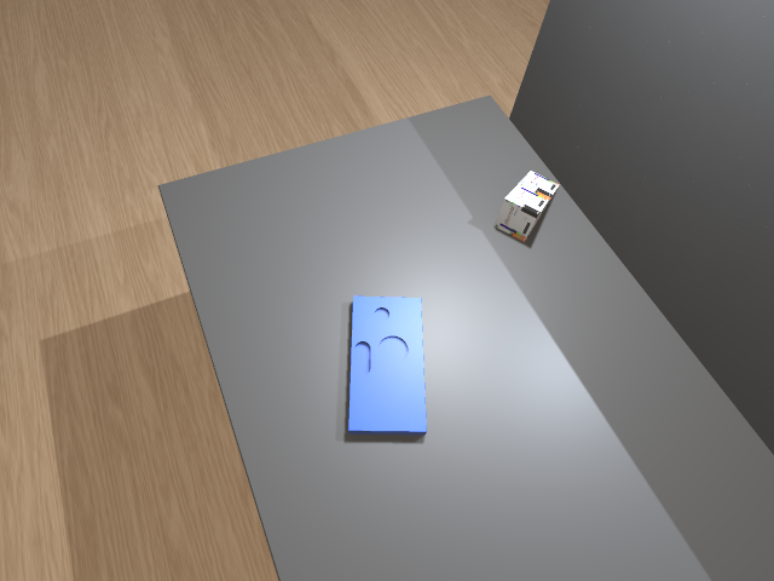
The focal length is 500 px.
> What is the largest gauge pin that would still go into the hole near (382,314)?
About 0.02 m.
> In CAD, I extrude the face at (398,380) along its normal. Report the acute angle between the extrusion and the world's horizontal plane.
About 90 deg.
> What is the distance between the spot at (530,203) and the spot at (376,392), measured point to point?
About 0.38 m.
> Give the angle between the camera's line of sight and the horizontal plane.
About 60 deg.
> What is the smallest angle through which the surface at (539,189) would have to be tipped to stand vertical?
About 65 deg.
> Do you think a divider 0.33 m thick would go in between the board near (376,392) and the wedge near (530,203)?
No.
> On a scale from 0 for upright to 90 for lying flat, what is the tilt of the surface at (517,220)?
About 0 deg.
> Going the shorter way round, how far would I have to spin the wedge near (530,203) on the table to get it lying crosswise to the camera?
About 58 deg.
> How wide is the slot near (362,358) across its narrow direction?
About 0.02 m.
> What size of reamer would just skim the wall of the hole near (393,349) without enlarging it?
About 0.04 m.
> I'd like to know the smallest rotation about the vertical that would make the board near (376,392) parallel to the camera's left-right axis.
About 90 deg.
